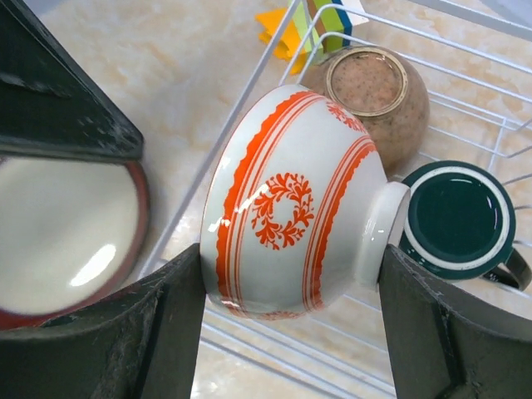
the small orange-and-white bowl near (306, 208) width across (inches): 2.7
line length the dark green mug near (460, 224) to the dark red-rimmed round plate near (51, 215) (inches): 14.5
